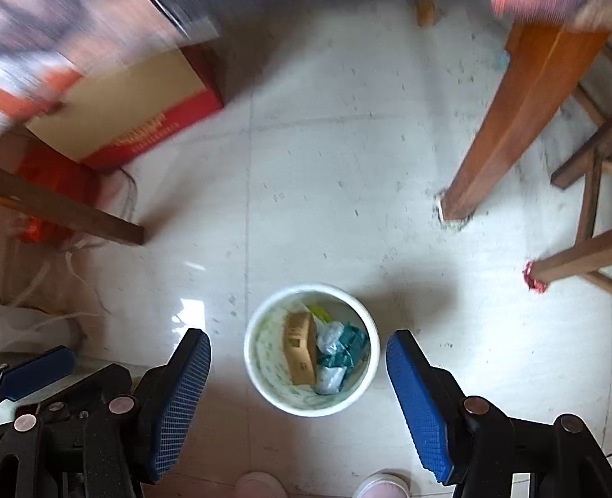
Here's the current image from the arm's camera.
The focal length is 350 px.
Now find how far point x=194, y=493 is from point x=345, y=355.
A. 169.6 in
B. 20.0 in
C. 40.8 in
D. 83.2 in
B. 20.0 in
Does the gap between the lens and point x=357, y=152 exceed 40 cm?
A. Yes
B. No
A. Yes
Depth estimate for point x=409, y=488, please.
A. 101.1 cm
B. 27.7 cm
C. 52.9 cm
C. 52.9 cm
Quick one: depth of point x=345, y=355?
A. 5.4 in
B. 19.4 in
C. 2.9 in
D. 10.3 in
B. 19.4 in
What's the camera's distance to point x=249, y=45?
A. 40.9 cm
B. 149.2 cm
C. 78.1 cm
C. 78.1 cm
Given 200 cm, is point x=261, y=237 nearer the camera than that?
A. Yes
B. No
A. Yes
